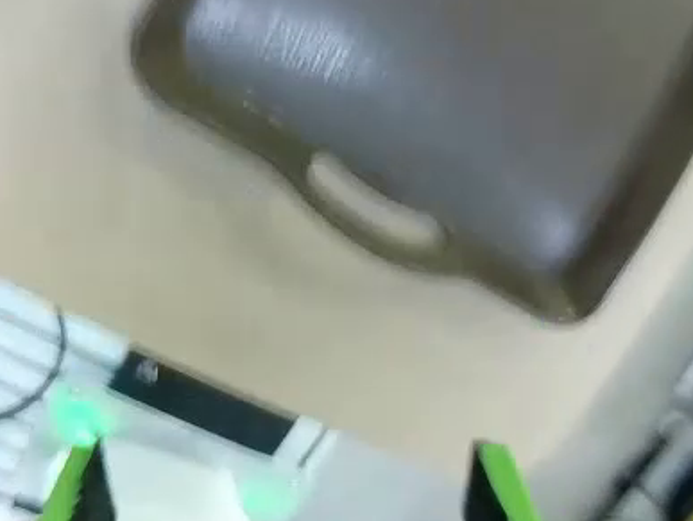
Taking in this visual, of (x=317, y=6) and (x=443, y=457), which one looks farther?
(x=443, y=457)

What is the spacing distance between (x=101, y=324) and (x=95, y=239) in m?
0.05

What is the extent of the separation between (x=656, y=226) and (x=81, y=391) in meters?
0.43

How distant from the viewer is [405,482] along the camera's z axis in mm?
1580

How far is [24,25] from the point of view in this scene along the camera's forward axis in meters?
0.26

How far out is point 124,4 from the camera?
0.27 m

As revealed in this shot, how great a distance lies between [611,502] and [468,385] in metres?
1.73

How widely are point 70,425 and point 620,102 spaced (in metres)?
0.46

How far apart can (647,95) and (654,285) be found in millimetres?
124

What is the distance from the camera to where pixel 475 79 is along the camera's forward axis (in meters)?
0.32

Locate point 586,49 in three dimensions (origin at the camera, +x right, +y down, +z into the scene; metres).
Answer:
(0.132, -0.113, 0.324)

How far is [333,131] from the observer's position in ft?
1.01

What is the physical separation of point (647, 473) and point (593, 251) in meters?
1.63

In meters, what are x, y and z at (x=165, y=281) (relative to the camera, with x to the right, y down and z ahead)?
(-0.091, 0.011, 0.321)

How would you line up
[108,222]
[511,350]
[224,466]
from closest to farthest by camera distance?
[108,222], [511,350], [224,466]

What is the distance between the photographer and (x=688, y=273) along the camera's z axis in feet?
5.09

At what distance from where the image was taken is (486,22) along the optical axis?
0.31m

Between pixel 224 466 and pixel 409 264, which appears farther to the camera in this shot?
pixel 224 466

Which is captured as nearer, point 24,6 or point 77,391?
point 24,6

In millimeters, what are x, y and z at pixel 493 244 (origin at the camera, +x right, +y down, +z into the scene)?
(80, -9, 349)

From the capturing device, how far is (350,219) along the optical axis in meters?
0.30

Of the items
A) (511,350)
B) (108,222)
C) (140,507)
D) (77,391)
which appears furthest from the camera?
(77,391)

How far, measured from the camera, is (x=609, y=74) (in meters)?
0.33
